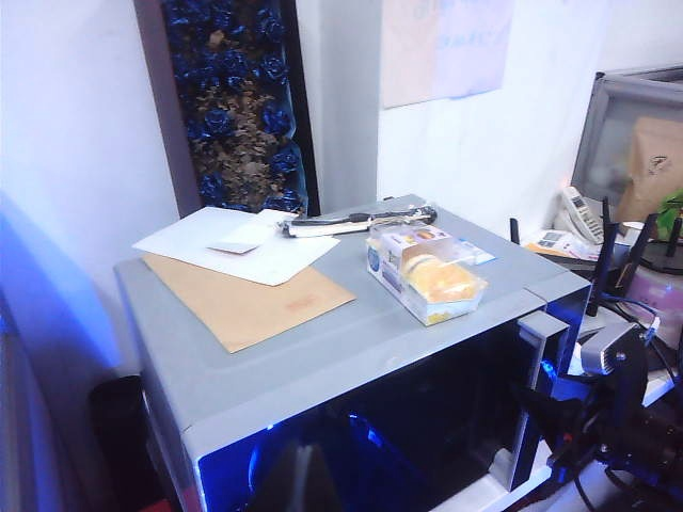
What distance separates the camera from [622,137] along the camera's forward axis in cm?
125.1

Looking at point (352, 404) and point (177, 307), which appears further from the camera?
point (177, 307)

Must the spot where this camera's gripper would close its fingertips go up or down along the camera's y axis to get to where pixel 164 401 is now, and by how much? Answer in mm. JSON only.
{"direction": "down", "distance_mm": 81}

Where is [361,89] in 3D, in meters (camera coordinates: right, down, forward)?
(0.018, -0.289, 0.833)

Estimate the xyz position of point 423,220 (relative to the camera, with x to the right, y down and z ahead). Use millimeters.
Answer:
(100, -51, 664)

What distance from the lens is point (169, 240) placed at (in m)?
0.61

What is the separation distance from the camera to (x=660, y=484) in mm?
416

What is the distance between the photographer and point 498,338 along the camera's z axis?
49.0 cm

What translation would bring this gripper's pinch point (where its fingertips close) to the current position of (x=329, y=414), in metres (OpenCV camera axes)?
(-0.008, 0.089, 0.297)

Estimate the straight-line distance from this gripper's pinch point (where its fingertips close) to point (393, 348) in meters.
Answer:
0.35

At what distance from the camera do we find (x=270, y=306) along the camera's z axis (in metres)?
0.49

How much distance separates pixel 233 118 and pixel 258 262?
32.1cm

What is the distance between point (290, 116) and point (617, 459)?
26.10 inches

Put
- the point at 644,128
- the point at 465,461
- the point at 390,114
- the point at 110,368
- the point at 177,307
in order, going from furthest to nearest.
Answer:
1. the point at 644,128
2. the point at 110,368
3. the point at 390,114
4. the point at 465,461
5. the point at 177,307

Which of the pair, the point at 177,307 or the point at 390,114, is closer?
the point at 177,307

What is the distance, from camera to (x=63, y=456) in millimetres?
887

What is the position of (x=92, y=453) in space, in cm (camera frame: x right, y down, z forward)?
(-53.1, 40.5, 100.1)

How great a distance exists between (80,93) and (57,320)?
39.2 centimetres

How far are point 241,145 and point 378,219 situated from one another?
0.28 metres

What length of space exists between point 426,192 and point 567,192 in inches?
17.60

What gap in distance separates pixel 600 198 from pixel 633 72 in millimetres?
346

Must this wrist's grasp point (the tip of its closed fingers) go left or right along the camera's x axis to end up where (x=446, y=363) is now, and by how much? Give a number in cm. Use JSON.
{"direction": "right", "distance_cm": 10.0}

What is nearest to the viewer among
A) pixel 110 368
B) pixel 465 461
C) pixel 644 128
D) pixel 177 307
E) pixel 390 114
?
pixel 177 307

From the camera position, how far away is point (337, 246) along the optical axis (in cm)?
60.7

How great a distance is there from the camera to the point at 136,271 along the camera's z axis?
1.800 feet

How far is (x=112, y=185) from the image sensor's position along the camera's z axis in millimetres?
810

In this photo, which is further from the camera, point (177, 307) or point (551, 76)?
point (551, 76)
